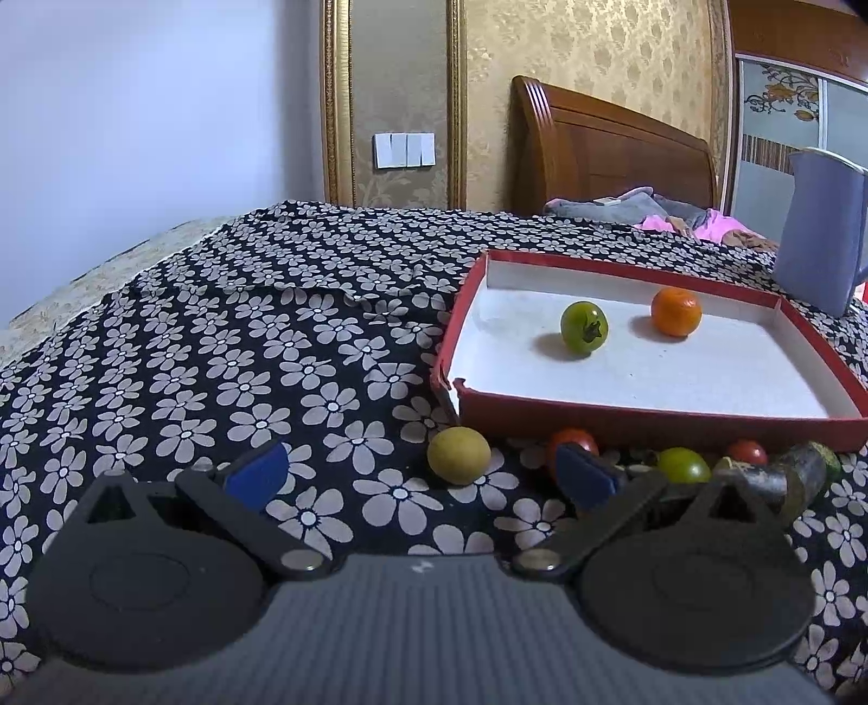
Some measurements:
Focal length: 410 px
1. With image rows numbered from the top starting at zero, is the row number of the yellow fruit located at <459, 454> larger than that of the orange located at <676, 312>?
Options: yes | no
yes
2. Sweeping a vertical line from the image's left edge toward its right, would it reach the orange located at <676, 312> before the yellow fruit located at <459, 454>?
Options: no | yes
no
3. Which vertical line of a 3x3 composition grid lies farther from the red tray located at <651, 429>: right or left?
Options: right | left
left
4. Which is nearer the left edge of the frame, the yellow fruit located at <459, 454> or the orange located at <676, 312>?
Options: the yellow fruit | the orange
the yellow fruit
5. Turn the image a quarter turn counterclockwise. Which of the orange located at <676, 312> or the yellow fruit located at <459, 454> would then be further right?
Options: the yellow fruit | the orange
the yellow fruit
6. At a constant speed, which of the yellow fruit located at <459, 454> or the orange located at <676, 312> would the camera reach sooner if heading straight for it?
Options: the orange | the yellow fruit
the yellow fruit
